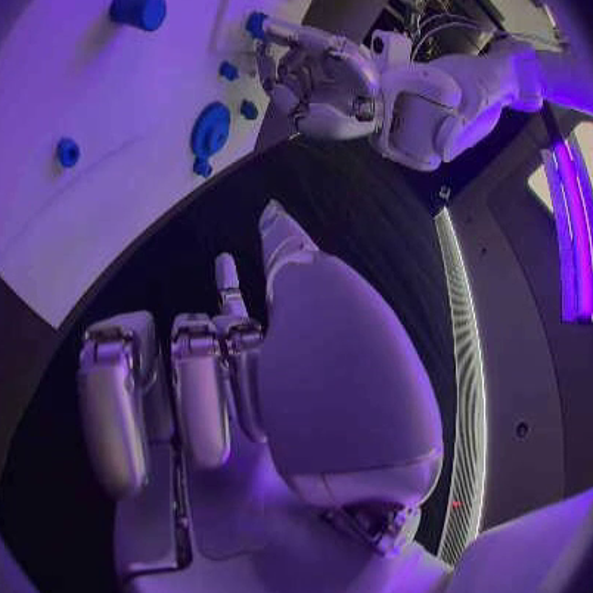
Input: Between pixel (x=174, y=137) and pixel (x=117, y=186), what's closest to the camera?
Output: Pixel (x=117, y=186).
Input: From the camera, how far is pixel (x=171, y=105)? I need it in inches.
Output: 4.9 inches.
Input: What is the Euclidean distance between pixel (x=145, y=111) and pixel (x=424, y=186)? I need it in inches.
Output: 114.5 inches.
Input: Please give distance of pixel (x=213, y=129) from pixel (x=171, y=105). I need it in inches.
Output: 2.5 inches.
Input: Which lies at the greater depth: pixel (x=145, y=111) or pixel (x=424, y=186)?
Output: Pixel (x=424, y=186).
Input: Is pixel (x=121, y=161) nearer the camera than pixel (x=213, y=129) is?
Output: Yep.
